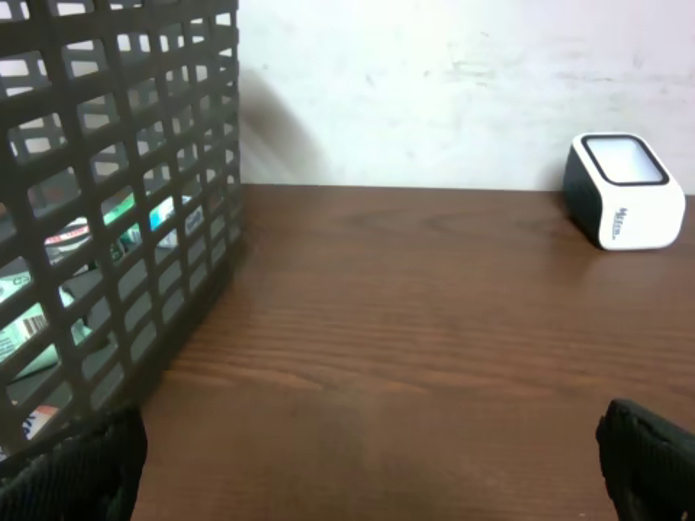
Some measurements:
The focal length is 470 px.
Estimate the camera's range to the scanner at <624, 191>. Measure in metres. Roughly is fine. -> The depth is 0.44 m.
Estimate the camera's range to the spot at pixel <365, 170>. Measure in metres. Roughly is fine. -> The depth is 0.60 m.
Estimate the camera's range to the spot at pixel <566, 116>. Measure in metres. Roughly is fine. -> The depth is 0.54 m.
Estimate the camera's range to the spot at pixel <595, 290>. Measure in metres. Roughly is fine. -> The depth is 0.41 m.
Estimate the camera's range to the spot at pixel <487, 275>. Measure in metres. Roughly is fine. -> The depth is 0.43 m.
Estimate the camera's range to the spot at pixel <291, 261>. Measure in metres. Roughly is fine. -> The depth is 0.47 m.
